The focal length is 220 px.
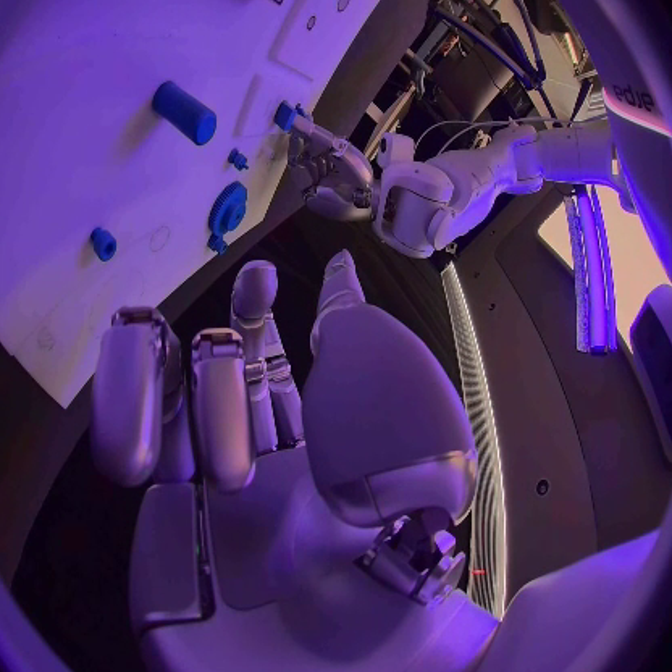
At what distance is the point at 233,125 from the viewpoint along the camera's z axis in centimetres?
14.5

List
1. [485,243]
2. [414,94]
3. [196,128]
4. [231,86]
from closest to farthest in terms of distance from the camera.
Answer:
[196,128], [231,86], [414,94], [485,243]

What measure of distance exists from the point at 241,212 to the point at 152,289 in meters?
0.13

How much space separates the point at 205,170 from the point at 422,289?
6.976ft

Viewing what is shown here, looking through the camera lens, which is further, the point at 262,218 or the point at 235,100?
the point at 262,218

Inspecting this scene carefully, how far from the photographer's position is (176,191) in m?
0.13

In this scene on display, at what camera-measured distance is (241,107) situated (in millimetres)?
137

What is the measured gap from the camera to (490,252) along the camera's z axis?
7.110ft

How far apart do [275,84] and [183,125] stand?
0.449ft

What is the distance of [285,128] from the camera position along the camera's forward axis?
0.626 ft

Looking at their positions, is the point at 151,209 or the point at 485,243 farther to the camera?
the point at 485,243

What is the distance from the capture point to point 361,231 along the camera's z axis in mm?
1620

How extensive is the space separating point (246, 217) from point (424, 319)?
5.791ft

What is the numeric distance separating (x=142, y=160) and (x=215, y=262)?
26.6 centimetres

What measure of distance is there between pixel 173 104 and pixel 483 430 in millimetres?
1949

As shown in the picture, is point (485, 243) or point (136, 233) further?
point (485, 243)

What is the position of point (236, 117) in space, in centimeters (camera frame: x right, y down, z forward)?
(-8.5, -15.7, 14.1)

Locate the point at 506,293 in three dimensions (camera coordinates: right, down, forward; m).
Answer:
(1.683, -0.306, 1.772)

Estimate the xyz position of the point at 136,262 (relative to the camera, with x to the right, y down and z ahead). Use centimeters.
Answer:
(-17.1, -4.9, 13.3)

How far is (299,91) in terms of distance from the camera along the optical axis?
18.5cm

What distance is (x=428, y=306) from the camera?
200.0 centimetres

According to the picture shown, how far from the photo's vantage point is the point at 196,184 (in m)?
0.15

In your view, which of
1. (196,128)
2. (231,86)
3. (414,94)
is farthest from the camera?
(414,94)
